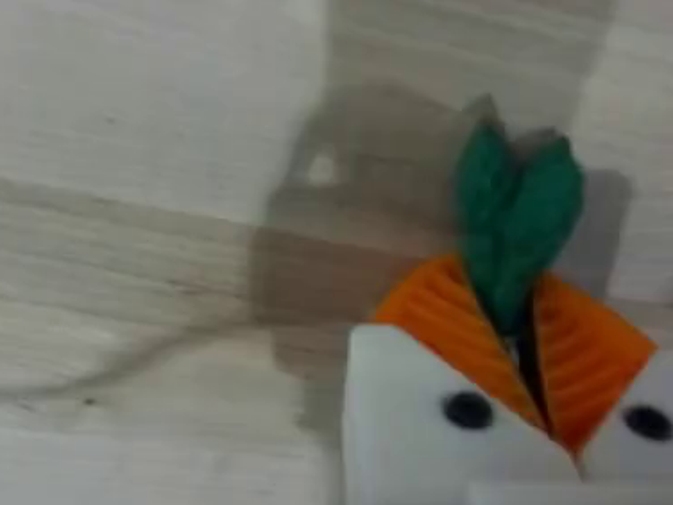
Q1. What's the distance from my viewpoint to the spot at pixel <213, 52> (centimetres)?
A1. Roughly 15.7 cm.

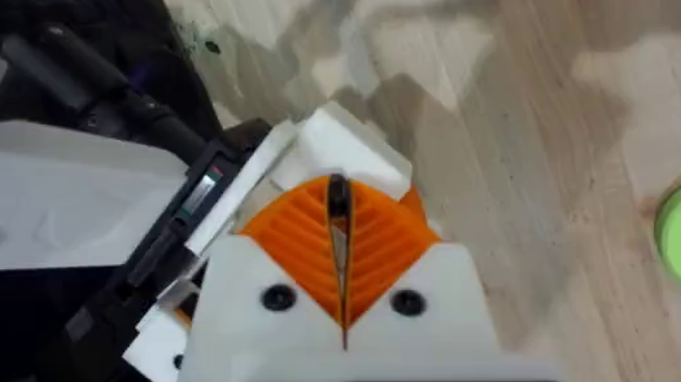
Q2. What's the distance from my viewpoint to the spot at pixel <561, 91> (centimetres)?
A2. Roughly 32.7 cm.

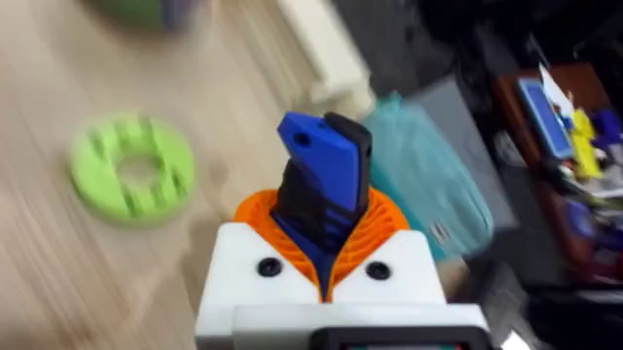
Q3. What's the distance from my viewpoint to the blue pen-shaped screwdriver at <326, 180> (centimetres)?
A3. Roughly 16.3 cm.

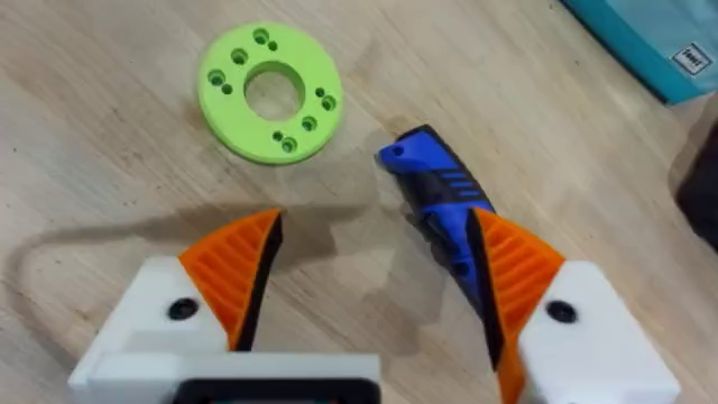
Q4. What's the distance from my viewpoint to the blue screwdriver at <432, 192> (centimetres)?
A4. Roughly 27.6 cm.

